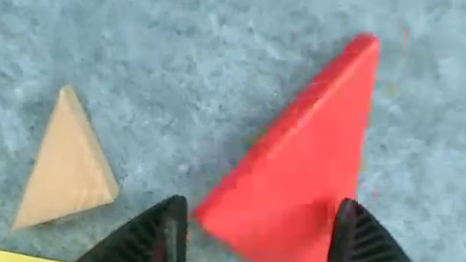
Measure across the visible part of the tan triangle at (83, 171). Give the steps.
Actual size ≈ 2.4 cm
Edge pixels: (37, 155), (117, 183)
Size in pixels = √((117 − 37)² + (183 − 155)²) = 85 px
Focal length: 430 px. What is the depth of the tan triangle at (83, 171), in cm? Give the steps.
Depth = focal length × actual size ÷ size in pixels = 430 × 2.4 ÷ 85 = 12.1 cm
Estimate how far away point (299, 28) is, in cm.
11.3
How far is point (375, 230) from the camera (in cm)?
10.4
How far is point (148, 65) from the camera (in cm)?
11.8
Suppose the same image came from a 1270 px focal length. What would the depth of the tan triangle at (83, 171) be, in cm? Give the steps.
Depth = focal length × actual size ÷ size in pixels = 1270 × 2.4 ÷ 85 = 35.9 cm
